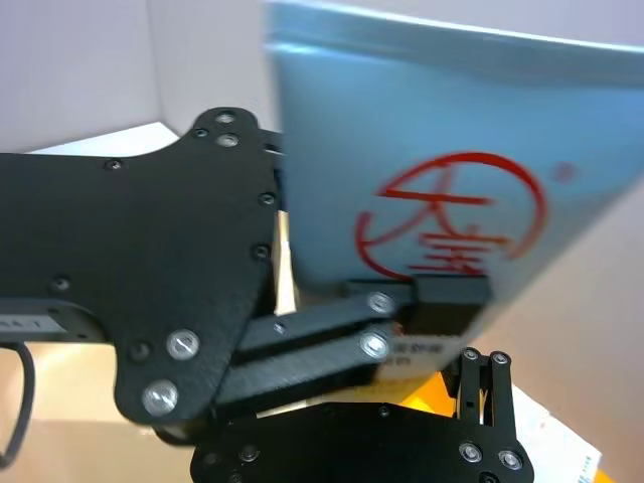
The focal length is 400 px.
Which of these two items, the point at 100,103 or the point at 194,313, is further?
the point at 100,103

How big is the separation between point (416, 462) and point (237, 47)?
0.49 m

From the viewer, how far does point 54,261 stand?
9.4 cm

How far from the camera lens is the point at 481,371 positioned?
12.5 centimetres

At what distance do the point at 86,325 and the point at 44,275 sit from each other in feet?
0.05

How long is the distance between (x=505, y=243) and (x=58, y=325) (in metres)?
0.10

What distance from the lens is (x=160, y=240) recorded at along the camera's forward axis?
100mm

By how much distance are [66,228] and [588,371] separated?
0.37 m

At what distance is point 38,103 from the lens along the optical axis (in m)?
0.57

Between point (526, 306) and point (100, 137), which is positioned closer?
point (526, 306)

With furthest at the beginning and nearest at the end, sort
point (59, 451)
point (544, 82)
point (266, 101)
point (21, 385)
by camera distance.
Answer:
point (266, 101), point (21, 385), point (59, 451), point (544, 82)

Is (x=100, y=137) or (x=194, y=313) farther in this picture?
(x=100, y=137)

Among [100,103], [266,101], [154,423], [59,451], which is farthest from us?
[100,103]

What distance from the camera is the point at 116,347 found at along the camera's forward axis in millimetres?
83

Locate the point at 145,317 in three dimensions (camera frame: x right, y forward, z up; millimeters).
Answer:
(-40, 88, -17)

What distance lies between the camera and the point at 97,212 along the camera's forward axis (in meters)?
0.10

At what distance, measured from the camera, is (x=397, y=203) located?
73 mm

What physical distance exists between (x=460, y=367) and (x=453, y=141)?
8.8cm

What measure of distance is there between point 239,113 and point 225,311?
0.07m

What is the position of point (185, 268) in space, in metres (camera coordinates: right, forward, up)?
(-0.034, 0.096, -0.006)

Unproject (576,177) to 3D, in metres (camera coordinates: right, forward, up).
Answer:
(0.042, 0.066, 0.011)

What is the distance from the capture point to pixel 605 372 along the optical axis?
0.30m

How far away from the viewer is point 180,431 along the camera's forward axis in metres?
0.08
